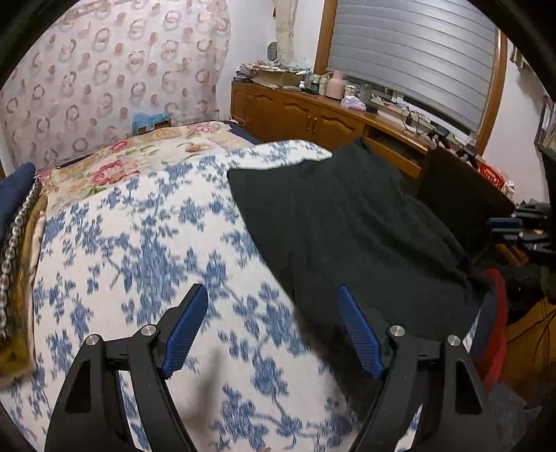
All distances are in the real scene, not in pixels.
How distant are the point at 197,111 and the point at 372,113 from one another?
1.485 meters

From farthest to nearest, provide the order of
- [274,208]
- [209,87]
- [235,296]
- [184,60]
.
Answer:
[209,87] > [184,60] > [274,208] > [235,296]

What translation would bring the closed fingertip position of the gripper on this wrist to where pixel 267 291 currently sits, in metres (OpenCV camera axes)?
(-0.005, 0.015, 0.052)

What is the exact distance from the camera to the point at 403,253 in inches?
8.44

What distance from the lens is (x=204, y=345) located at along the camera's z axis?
14.2cm

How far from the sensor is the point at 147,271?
0.177 meters

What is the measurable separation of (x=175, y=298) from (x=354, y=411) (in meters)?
0.174

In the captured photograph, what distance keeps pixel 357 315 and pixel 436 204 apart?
844 millimetres

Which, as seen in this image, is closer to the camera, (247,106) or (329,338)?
(329,338)

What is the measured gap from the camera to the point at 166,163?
0.828m

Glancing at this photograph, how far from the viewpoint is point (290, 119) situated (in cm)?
141.3

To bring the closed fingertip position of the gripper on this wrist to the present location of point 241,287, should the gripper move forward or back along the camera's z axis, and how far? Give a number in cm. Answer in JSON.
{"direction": "forward", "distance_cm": 5.2}

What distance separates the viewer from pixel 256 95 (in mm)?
1562

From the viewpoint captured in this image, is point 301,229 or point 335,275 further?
point 301,229

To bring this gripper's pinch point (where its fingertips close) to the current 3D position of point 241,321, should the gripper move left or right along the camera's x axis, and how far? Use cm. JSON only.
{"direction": "left", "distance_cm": 2.5}

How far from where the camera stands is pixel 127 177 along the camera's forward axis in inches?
28.60

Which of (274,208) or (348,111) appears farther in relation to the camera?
(348,111)

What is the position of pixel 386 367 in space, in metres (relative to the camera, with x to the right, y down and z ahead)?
(0.038, 0.045, 0.055)

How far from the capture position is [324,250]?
20.7 centimetres

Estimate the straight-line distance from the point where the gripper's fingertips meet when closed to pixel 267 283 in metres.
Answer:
0.059

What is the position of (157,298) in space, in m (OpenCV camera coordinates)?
(-0.100, 0.056, 0.161)

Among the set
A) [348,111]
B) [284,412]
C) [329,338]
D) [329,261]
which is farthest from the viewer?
[348,111]

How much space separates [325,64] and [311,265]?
1935mm

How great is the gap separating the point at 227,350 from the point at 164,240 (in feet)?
0.422

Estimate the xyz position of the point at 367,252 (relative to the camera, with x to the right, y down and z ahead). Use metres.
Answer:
(0.100, 0.020, 0.215)

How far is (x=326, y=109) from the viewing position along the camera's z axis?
3.823 feet

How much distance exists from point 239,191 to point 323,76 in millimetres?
1685
